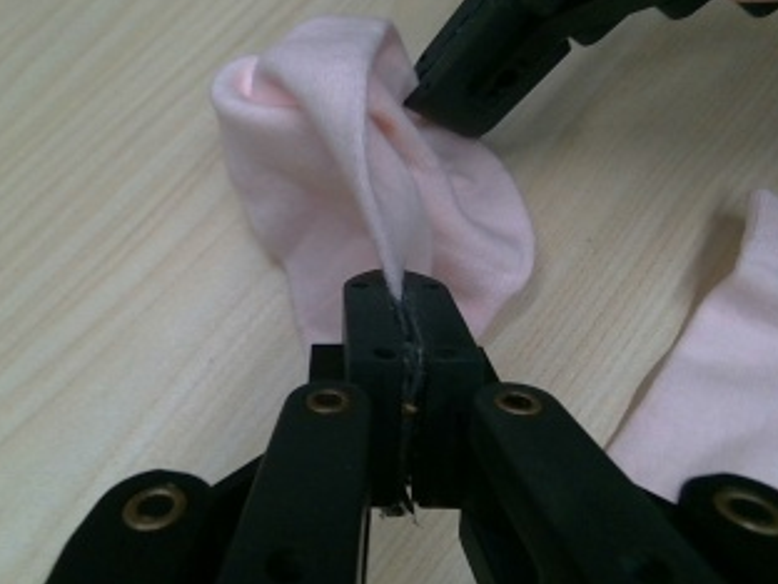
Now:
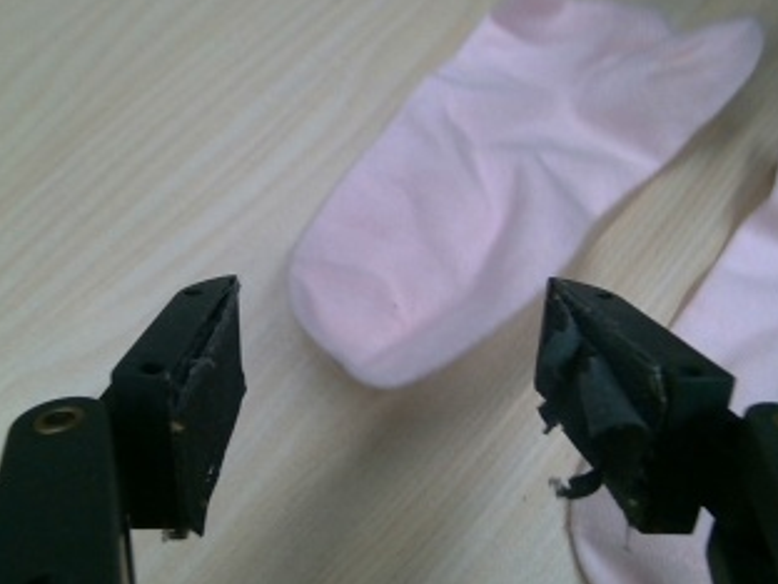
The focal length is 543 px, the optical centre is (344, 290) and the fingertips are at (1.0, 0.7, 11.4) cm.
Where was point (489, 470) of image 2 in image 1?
out of view
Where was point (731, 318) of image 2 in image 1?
[690, 424]
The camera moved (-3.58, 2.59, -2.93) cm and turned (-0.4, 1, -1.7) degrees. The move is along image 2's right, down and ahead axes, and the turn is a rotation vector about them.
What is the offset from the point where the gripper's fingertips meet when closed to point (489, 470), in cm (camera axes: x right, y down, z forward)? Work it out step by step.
Match in image 1: out of view, so can't triangulate
Depth by eye ≈ 15.0 cm
Right of the camera = (x − centre x) × depth ÷ focal length = (489 − 344) × 15.0 ÷ 543 = 4.0 cm
Down from the camera = (y − centre y) × depth ÷ focal length = (470 − 290) × 15.0 ÷ 543 = 5.0 cm
Offset = (right, down, depth) − fingertips = (4.0, 5.0, 15.0) − (1.0, 0.7, 11.4) = (3.0, 4.3, 3.6) cm
Between the fingers? no
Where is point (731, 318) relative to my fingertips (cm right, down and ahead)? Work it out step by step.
Match in image 1: (690, 424)
Lens distortion: small
Corrected for the turn = (690, 424) rotated by (0.4, -1, 1.7) degrees = (672, 428)
Shift in y = 428 − 318 = 110 px
Pixels from centre = 428 − 290 = 138 px
Depth = (focal length × move down − pixels from centre × move ahead) ÷ shift = (543 × 2.59 − 138 × (-2.93)) ÷ 110 = (1406.37 − (-404.34)) ÷ 110 = 1810.71 ÷ 110 = 16.5 cm
Right of the camera = (x − centre x) × depth ÷ focal length = (731 − 344) × 16.5 ÷ 543 = 11.8 cm
Down from the camera = (y − centre y) × depth ÷ focal length = (318 − 290) × 16.5 ÷ 543 = 0.9 cm
Offset = (right, down, depth) − fingertips = (11.8, 0.9, 16.5) − (1.0, 0.7, 11.4) = (10.8, 0.2, 5.1) cm
Between the fingers? no
